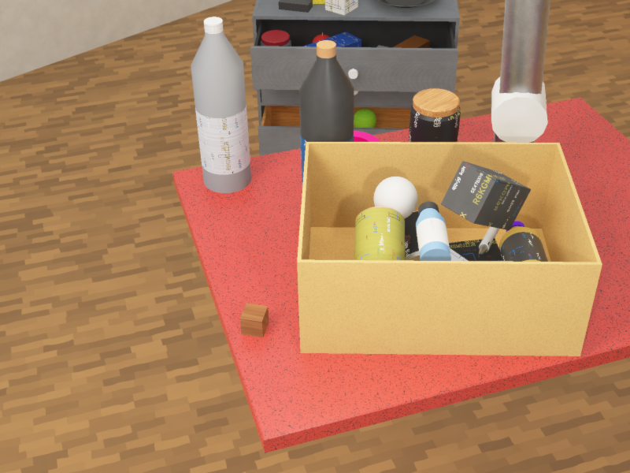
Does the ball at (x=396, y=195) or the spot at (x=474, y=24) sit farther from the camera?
The spot at (x=474, y=24).
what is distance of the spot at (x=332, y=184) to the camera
~145 centimeters.
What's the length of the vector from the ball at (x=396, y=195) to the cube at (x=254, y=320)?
~28 centimeters.
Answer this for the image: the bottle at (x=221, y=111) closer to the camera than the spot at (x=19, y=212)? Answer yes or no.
Yes.
